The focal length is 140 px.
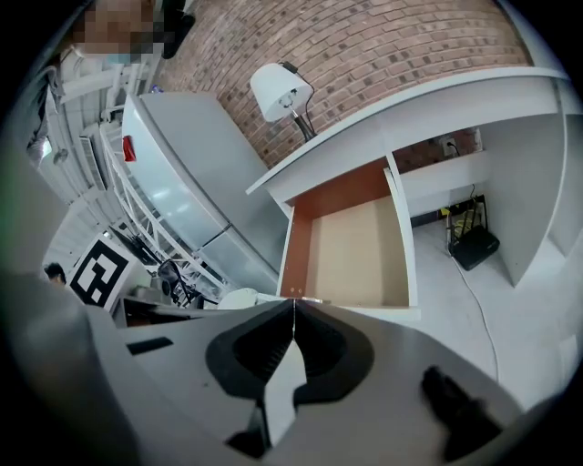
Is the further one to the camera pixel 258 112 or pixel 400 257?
pixel 258 112

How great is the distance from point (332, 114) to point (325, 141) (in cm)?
60.5

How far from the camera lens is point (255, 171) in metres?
0.795

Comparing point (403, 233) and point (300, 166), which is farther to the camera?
point (300, 166)

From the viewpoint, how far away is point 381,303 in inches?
9.65

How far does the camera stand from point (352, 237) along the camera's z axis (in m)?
0.364

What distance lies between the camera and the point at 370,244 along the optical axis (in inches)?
12.60

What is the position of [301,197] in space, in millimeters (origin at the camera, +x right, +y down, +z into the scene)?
(24, -98, 402)

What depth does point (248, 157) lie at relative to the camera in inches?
30.48

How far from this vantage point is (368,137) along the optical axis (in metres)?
0.212

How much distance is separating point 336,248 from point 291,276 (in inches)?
5.88

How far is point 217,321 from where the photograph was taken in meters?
0.059

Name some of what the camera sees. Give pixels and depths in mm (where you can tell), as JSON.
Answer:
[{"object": "drawer", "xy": [352, 240], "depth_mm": 361}, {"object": "white lamp", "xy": [278, 92]}]

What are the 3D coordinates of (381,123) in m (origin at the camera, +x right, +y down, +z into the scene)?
(0.159, -0.194, 0.185)

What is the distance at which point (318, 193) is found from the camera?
37.1 centimetres

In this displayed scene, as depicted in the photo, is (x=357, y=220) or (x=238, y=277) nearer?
(x=357, y=220)

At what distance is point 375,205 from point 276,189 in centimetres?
28.7

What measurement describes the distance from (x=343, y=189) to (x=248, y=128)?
34.74 inches
